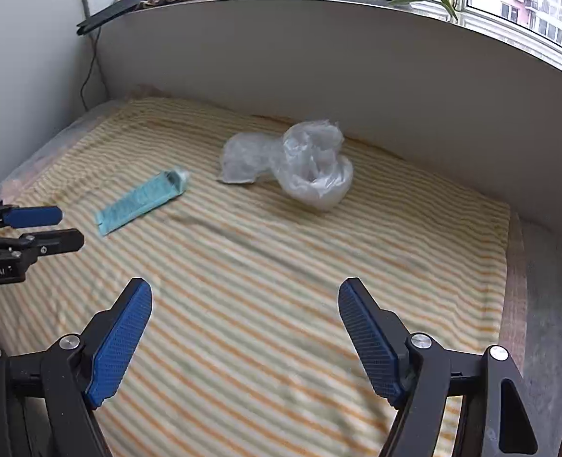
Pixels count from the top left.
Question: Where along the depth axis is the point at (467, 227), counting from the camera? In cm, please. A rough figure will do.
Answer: 25 cm

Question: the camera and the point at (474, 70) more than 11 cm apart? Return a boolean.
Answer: true

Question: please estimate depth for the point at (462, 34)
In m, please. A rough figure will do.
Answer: 0.20 m

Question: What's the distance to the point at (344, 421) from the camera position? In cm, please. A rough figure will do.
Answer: 15 cm

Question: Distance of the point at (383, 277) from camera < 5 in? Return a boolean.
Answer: false

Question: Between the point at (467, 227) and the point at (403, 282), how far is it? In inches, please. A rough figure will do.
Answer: 4 in

